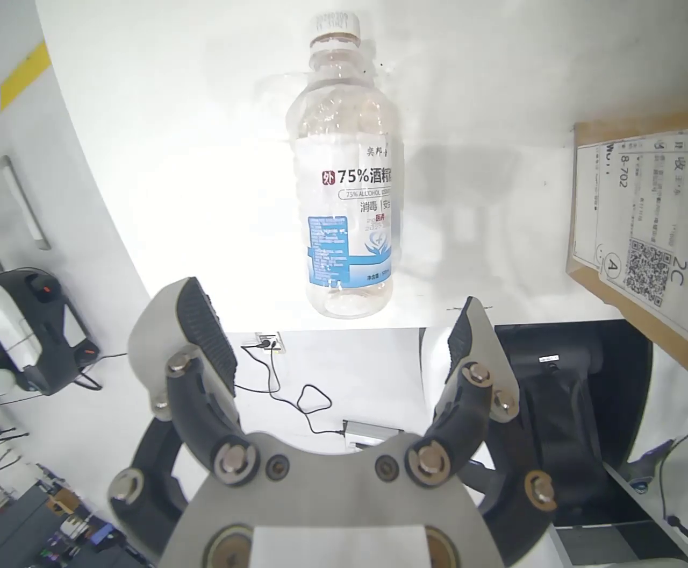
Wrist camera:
The straight-line distance between the bottle seen at column 345, row 189 and the white cap seen at column 335, row 25 is 8.6 cm.
A straight line from the spot at column 568, row 96 to the spot at column 233, row 207 would be 26.0 cm long.
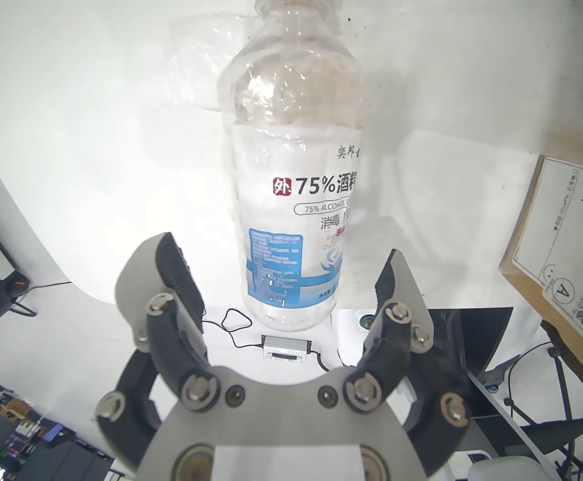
The straight-line distance between the spot at column 84, row 340 and the table seen at column 91, row 160 is 207.7 cm.
A straight line from the spot at column 433, row 288 to the spot at column 505, row 328 would be 62.9 cm long.
